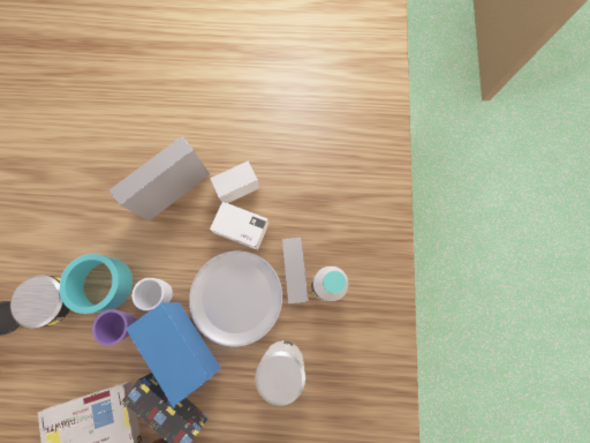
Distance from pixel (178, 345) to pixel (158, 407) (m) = 0.093
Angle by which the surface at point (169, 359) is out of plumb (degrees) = 90
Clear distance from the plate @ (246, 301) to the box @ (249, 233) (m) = 0.010
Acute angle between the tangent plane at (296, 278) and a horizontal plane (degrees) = 0
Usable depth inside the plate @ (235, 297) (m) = 0.010
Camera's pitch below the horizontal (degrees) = 77
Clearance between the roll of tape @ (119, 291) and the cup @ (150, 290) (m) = 0.026
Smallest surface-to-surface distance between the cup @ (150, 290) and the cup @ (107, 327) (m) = 0.023
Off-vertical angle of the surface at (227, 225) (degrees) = 90
